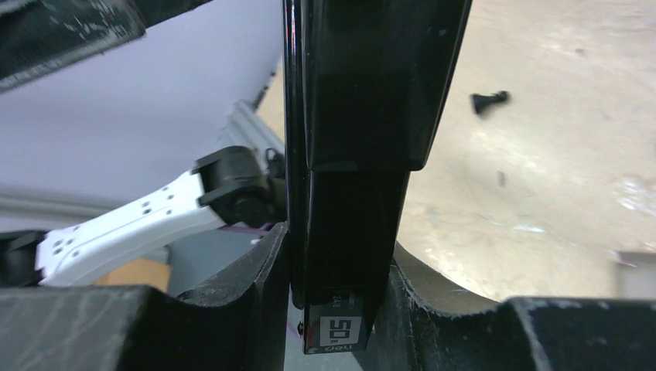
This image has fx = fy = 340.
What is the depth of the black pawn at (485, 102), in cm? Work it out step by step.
Actual size ≈ 3.1 cm
Opposite edges: (472, 104), (504, 101)
Size in pixels = √((504 - 472)² + (104 - 101)²) = 32 px
Distance = focal length × actual size / size in pixels = 340 × 3.1 / 32 = 32.9 cm
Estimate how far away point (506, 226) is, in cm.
30.4
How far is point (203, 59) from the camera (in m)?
0.59
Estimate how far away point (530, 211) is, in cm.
29.3
